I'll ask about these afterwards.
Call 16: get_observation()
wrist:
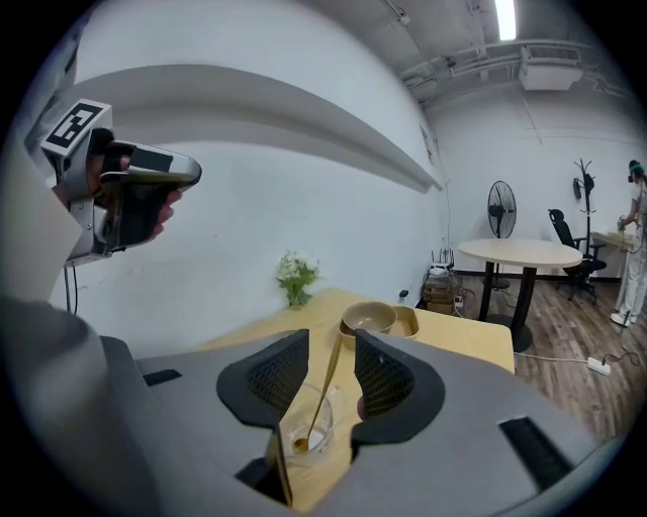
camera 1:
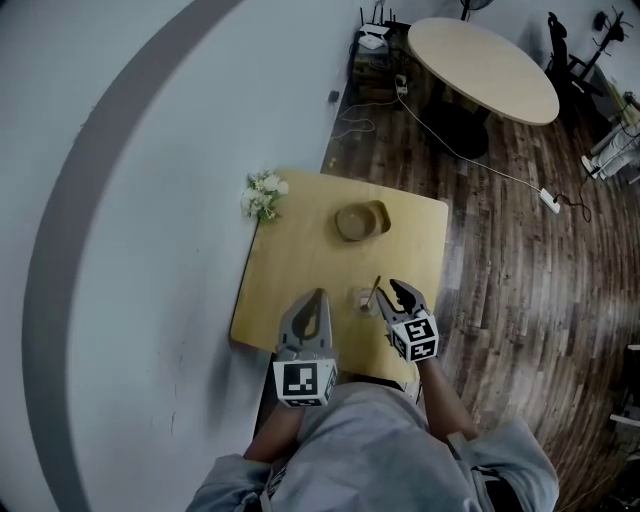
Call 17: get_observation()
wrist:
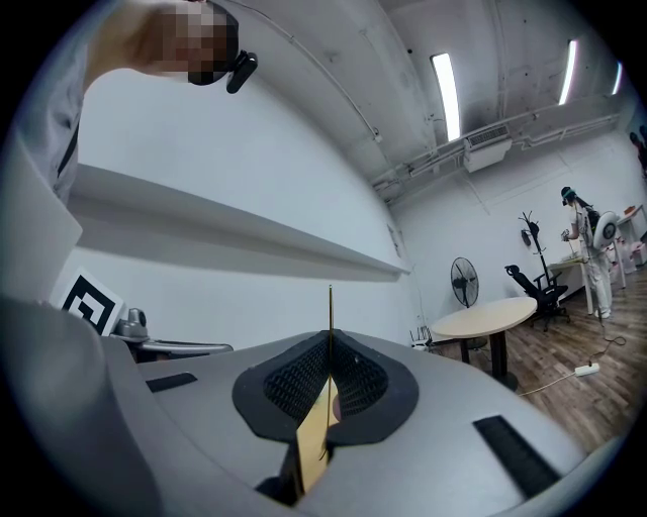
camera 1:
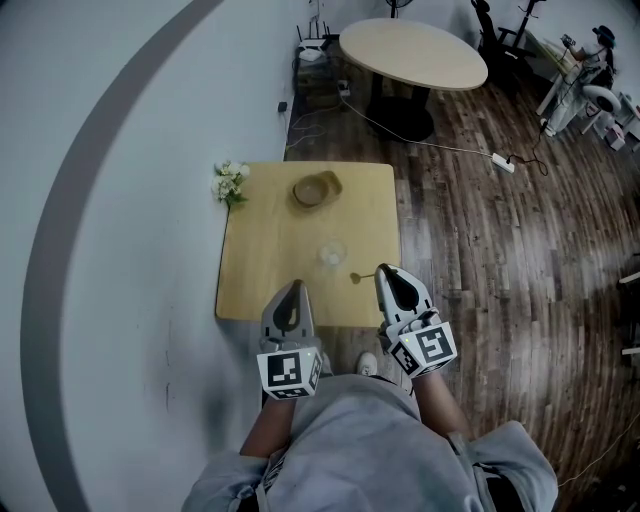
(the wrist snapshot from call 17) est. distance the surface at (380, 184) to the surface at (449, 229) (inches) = 61
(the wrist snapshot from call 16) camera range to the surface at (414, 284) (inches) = 58
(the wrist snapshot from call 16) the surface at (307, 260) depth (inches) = 19
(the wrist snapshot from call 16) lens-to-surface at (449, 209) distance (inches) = 80
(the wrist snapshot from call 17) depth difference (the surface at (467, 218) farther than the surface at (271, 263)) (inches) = 60
